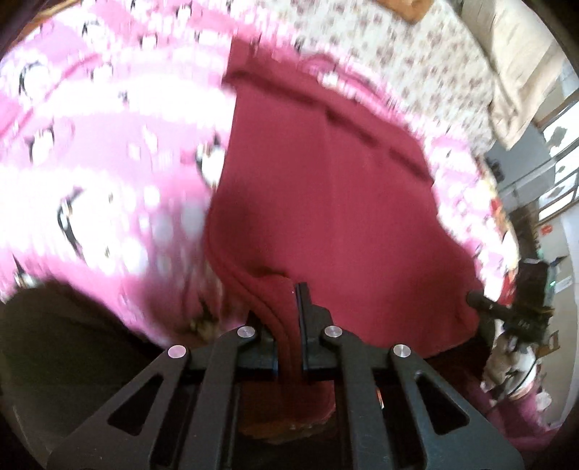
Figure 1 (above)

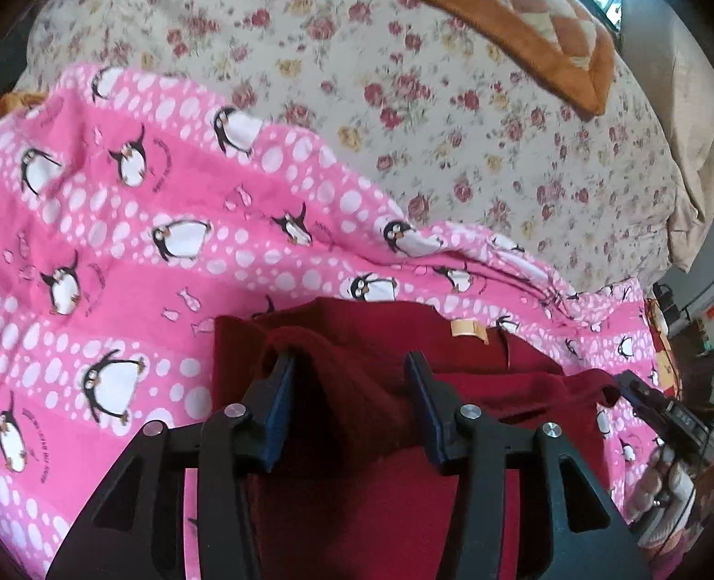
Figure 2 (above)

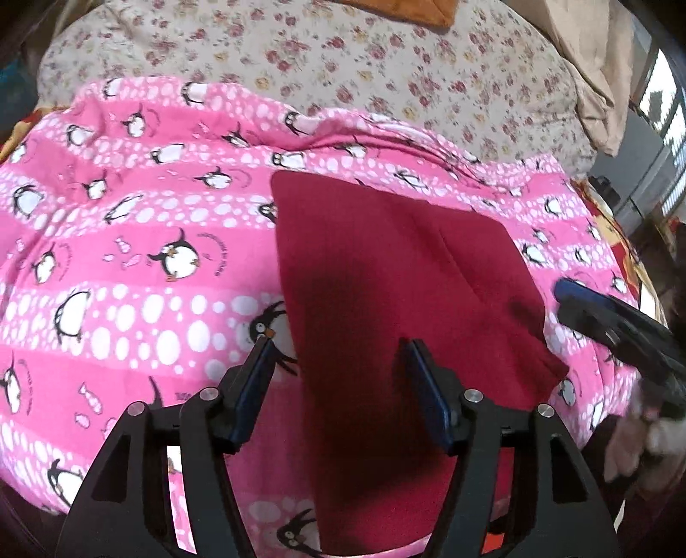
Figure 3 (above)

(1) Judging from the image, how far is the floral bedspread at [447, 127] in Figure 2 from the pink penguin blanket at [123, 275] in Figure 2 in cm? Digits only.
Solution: 34.5
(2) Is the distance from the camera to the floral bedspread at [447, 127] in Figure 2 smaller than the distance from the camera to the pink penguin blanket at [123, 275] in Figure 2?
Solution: No
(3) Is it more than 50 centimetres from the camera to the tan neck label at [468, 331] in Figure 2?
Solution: No
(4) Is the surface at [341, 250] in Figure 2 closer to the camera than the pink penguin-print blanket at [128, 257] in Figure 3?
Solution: No
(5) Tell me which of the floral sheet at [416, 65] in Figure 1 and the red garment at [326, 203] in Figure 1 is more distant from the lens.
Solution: floral sheet
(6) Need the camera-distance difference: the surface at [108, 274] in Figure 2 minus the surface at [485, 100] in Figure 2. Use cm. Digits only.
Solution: -8.6
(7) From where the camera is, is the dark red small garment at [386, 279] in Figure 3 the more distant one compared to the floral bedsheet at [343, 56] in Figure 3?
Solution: No
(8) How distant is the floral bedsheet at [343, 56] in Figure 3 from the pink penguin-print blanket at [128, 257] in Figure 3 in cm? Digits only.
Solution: 44.0
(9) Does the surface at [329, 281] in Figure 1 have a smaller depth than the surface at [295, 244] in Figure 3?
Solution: No
